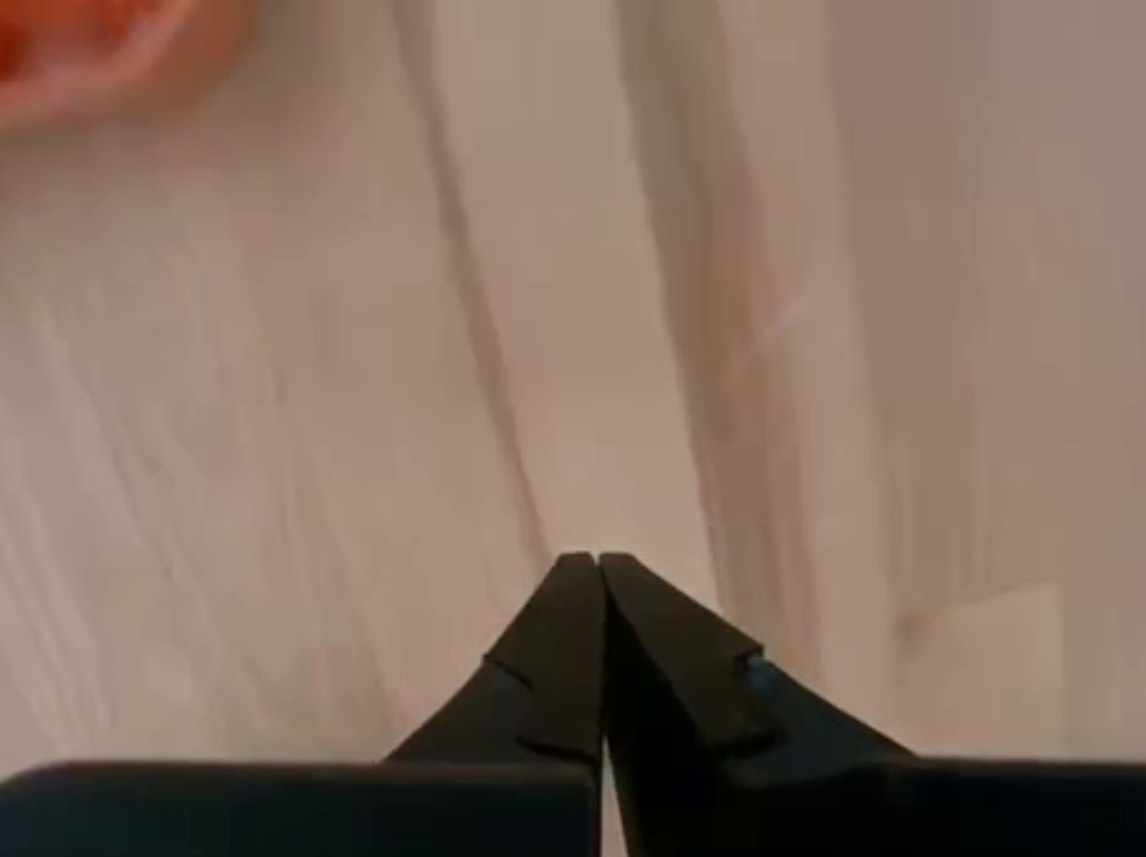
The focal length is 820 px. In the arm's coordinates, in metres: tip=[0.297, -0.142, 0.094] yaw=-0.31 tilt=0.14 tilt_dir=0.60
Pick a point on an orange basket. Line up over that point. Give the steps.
Orange basket: at (173, 49)
Spot straight below the gripper: (528, 447)
Error right in the image ≈ -0.072 m
Error up in the image ≈ 0.087 m
Image right, in the arm's axes = (cos(yaw), sin(yaw)) = (cos(-0.31), sin(-0.31)) = (0.952, -0.305)
Image up, in the arm's axes = (-sin(yaw), cos(yaw)) = (0.305, 0.952)
Move = error right × image right + error up × image up = -0.072 × (0.952, -0.305) + 0.087 × (0.305, 0.952) = (-0.042, 0.105) m
New position = tip + move = (0.297, -0.142) + (-0.042, 0.105) = (0.255, -0.037) m
Length of the move = √((-0.042)² + 0.105²) = 0.113 m
Lined up to begin with (within 0.02 m)? 0.113 ≥ 0.02, so no
